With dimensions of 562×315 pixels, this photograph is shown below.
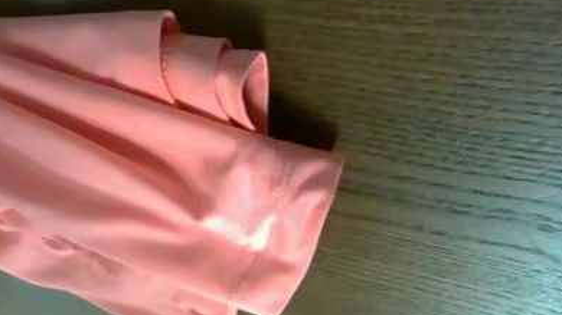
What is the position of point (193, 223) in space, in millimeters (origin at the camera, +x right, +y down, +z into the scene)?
(-32, 24, 166)

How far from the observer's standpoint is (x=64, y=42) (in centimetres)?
15.8

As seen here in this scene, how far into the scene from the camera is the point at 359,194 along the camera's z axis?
0.554ft

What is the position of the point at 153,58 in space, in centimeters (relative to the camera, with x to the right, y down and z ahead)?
(-4.0, -3.1, 14.5)

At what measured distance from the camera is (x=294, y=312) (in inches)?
8.22

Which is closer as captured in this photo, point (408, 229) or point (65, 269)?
point (408, 229)

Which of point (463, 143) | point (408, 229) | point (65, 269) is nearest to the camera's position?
point (463, 143)

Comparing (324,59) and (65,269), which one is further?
(65,269)

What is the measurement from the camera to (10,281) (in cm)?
28.9

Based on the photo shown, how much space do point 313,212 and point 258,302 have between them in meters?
0.047

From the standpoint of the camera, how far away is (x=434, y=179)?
15.7cm

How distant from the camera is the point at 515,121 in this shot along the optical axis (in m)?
0.141

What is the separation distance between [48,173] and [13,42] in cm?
5.1

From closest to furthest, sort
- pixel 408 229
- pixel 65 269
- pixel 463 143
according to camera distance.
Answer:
pixel 463 143, pixel 408 229, pixel 65 269

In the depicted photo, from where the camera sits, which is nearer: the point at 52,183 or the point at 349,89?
the point at 349,89

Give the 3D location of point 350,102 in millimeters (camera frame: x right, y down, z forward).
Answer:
(22, -17, 154)

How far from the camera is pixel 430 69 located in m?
0.142

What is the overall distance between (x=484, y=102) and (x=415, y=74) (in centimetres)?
2.1

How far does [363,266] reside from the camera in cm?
18.4

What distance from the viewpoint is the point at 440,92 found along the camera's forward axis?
144 millimetres

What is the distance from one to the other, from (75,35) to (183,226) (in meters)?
0.077

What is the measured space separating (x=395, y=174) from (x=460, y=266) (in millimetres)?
42

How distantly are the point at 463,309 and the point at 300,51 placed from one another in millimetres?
111
